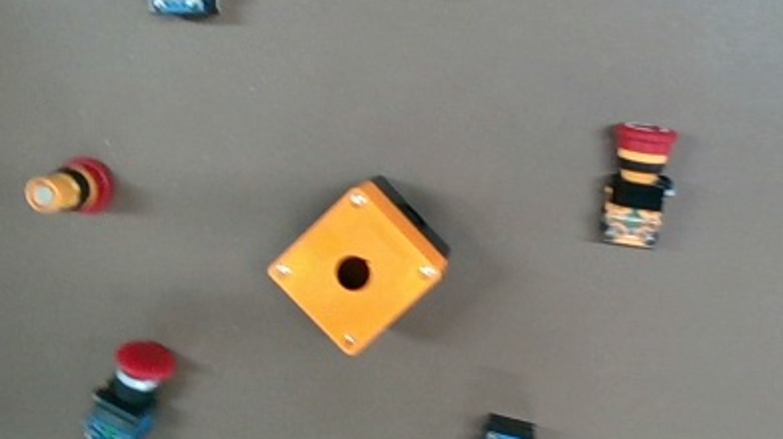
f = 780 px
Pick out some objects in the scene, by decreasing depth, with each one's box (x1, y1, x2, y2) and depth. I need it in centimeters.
small toy figure: [24, 156, 114, 214]; 49.6 cm
small toy figure: [601, 124, 677, 247]; 47.7 cm

